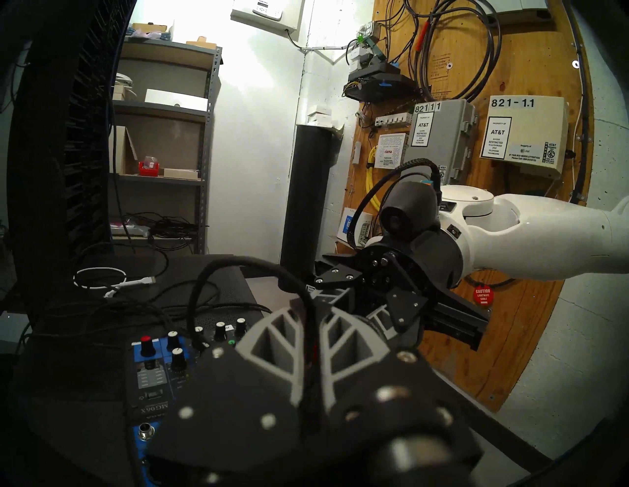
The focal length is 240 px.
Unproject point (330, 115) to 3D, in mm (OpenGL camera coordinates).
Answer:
(123, 892, -1630)

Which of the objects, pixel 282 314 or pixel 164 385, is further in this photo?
pixel 164 385

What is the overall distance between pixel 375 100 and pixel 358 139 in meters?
0.261

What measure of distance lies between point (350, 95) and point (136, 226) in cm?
139.1

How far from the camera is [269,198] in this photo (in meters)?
1.853

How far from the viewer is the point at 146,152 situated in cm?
136.6

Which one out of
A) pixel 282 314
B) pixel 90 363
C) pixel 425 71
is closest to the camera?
pixel 282 314

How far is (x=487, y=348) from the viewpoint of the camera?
0.822 meters

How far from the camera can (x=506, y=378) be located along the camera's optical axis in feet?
2.448

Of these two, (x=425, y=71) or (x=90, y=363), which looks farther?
(x=425, y=71)

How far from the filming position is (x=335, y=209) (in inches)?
67.83

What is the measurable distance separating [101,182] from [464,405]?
1519mm

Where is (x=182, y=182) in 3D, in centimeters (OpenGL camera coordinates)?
(-71.9, 33.1, -125.6)

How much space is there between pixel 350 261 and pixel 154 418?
0.674 ft

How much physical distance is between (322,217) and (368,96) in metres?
0.918

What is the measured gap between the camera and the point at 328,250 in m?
1.782

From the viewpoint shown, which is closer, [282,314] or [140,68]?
[282,314]

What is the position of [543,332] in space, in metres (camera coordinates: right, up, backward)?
(0.772, -0.305, -0.650)

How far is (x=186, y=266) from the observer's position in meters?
0.488

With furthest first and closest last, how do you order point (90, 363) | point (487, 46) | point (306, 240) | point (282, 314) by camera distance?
point (306, 240)
point (487, 46)
point (90, 363)
point (282, 314)

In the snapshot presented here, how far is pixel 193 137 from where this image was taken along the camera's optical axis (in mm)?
1481

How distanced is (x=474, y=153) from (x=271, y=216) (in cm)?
143.1

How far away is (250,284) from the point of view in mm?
1853
